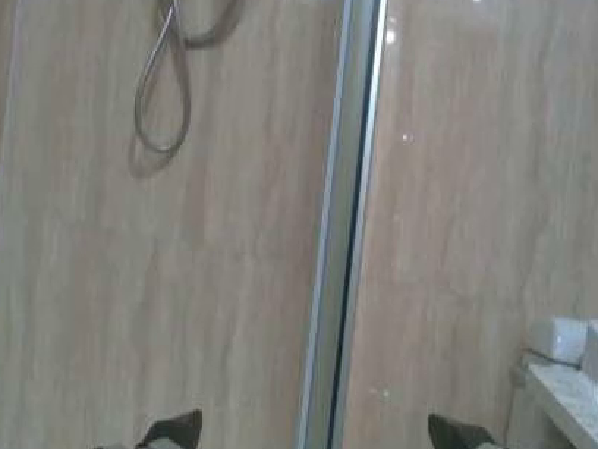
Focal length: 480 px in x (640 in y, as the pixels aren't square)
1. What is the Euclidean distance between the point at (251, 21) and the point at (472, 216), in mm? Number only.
600
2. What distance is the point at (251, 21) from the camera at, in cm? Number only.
112.8
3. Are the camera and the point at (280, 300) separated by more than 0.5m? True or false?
True
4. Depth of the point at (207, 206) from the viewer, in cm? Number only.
110.2
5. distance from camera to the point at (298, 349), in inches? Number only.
42.1
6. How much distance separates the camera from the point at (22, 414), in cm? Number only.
109.0
